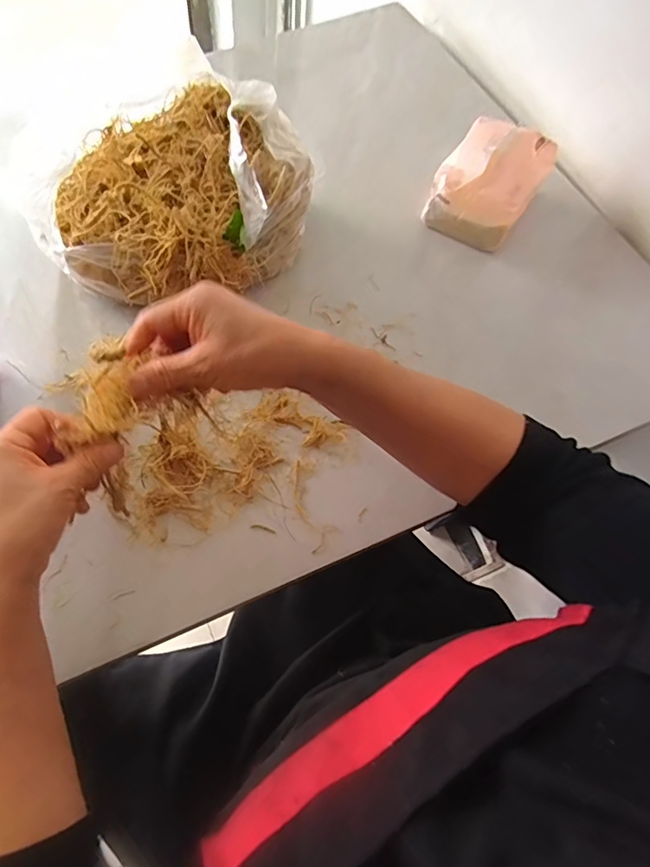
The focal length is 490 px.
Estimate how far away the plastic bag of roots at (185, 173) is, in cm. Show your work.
Edges: (20, 176), (313, 176)
Actual size: about 28.0 cm
Apparent size = 313 - 20 = 293 px
Distance = focal length * actual size / apparent size = 490 * 28.0 / 293 = 46.8 cm
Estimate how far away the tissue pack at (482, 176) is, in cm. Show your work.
Edges: (527, 127), (453, 239)
Actual size: about 14.5 cm
Apparent size = sqrt((527 - 453)^2 + (239 - 127)^2) = 134 px
Distance = focal length * actual size / apparent size = 490 * 14.5 / 134 = 53.0 cm
